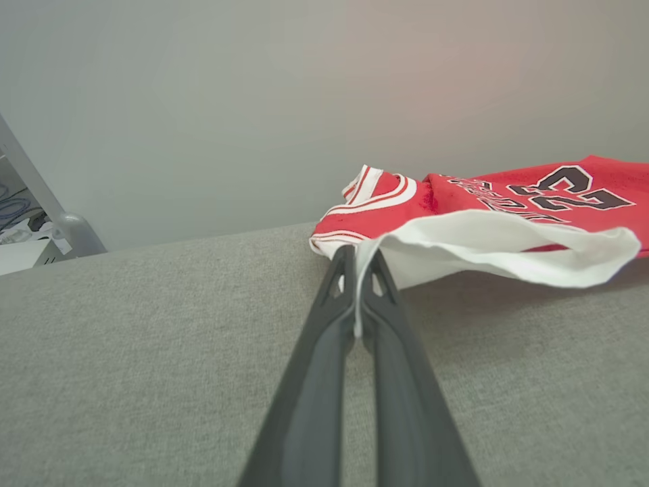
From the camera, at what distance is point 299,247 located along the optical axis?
0.27 metres

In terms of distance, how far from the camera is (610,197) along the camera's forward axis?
0.26m

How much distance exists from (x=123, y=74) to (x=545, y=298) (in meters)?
0.48

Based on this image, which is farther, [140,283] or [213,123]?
[213,123]

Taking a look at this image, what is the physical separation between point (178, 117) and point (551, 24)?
479 mm

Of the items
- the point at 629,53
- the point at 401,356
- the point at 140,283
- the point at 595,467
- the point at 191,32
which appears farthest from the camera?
the point at 629,53

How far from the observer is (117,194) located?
49.3cm

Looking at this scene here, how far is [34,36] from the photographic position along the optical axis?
1.145ft

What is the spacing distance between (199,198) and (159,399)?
1.240ft

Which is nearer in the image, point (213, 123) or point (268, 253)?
point (268, 253)

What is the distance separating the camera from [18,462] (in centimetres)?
15.5

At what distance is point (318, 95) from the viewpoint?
1.361 feet

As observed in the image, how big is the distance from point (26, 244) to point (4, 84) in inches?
14.71

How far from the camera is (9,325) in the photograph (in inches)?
8.76

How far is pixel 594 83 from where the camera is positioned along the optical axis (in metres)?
0.42

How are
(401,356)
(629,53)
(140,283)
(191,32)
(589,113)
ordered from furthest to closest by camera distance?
(589,113), (629,53), (191,32), (140,283), (401,356)

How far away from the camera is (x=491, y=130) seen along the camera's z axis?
1.517ft

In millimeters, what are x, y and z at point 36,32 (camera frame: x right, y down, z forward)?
(-311, -227, 347)

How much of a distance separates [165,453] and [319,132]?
1.279 ft

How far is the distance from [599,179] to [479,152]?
0.23 m

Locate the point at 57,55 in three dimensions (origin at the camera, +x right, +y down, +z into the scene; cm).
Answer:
(-29.9, -21.0, 36.5)

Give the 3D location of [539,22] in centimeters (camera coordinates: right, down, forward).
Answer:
(26.2, -26.9, 36.7)

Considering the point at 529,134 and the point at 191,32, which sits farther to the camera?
the point at 529,134
